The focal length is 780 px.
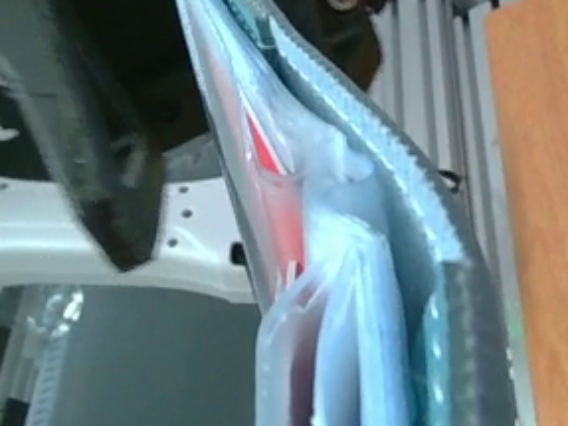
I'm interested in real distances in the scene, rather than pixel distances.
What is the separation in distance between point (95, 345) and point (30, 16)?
69.3 cm

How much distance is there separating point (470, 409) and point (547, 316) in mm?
428

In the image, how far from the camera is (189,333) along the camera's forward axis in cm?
70.0

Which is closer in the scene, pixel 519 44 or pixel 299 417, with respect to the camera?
pixel 299 417

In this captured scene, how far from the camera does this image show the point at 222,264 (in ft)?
1.40

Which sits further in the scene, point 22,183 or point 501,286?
point 501,286

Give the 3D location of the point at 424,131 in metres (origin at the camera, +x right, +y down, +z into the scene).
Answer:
(0.110, -0.063, 0.599)

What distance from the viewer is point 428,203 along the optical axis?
0.08m

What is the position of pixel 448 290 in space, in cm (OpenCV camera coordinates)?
(1.5, 0.7, 7.1)

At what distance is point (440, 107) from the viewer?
59.8cm

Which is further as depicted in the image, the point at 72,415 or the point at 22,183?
the point at 72,415

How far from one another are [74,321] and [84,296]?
0.03m

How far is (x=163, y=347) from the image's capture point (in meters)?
0.72

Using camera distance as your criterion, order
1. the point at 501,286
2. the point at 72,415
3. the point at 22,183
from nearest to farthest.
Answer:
the point at 22,183, the point at 501,286, the point at 72,415

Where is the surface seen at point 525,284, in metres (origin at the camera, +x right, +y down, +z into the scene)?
(0.152, 0.045, 0.482)

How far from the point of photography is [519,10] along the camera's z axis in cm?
59.0

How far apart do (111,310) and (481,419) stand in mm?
771

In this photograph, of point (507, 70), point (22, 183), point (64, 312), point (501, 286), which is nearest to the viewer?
point (22, 183)

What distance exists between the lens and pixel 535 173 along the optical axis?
51.2 centimetres

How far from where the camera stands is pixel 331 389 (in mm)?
69

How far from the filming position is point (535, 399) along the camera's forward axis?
445 mm

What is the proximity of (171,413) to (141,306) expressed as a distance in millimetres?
136

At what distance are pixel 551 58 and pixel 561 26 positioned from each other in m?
0.03
